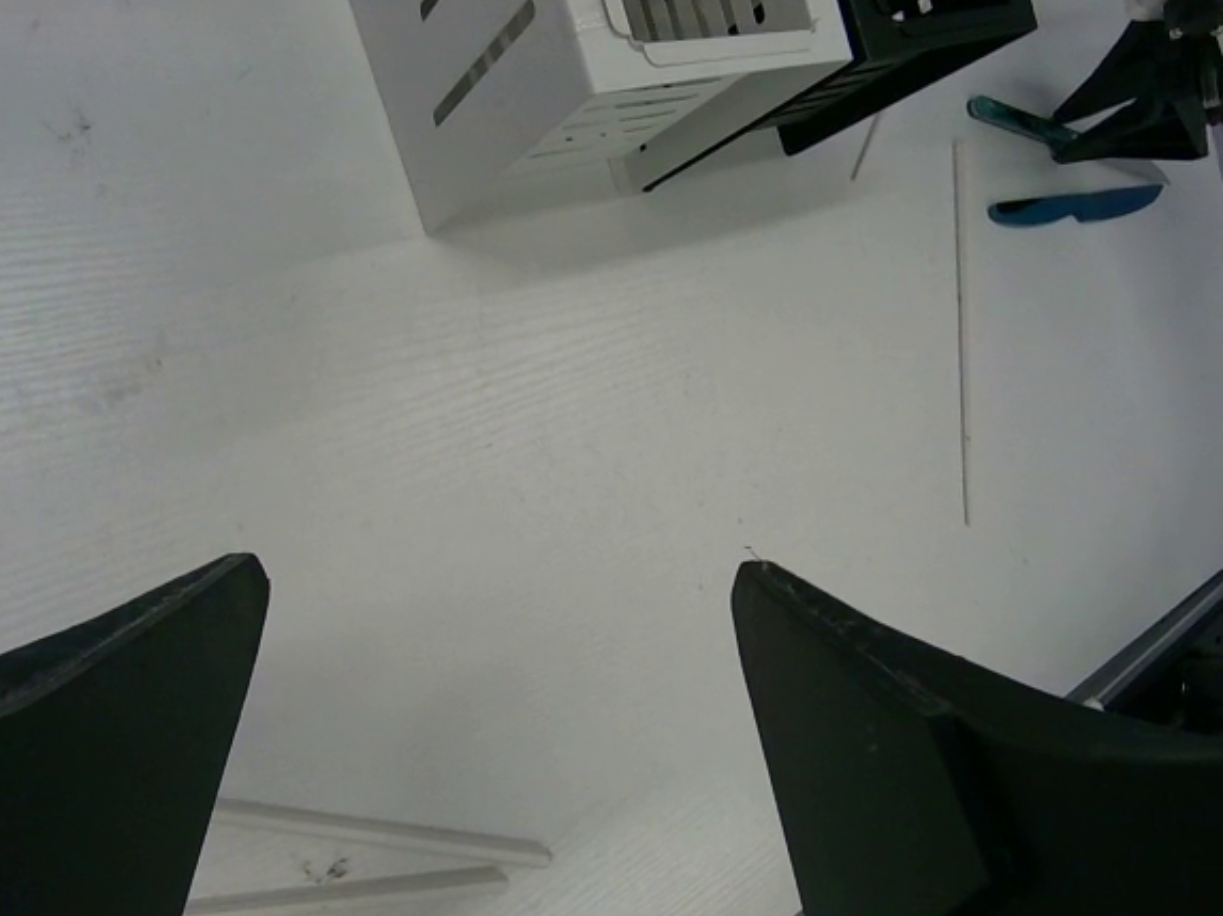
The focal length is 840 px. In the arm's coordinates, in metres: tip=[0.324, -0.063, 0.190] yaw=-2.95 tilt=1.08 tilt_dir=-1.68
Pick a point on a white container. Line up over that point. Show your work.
White container: at (519, 62)
Going straight down, the gripper lands at: (281, 577)
Offset right in the image ~ 0.039 m
Offset up in the image ~ 0.150 m
Image right, in the arm's axes = (cos(yaw), sin(yaw)) = (cos(-2.95), sin(-2.95)) = (-0.982, -0.190)
Image up, in the arm's axes = (-sin(yaw), cos(yaw)) = (0.190, -0.982)
Move = offset right * image right + offset up * image up = 0.039 * (-0.982, -0.190) + 0.150 * (0.190, -0.982) = (-0.010, -0.155) m
Goal = tip + move = (0.324, -0.063) + (-0.010, -0.155) = (0.314, -0.218) m
Distance to move = sqrt((-0.010)**2 + (-0.155)**2) = 0.155 m
Lined up before moving (within 0.02 m)? 0.155 >= 0.02, so no
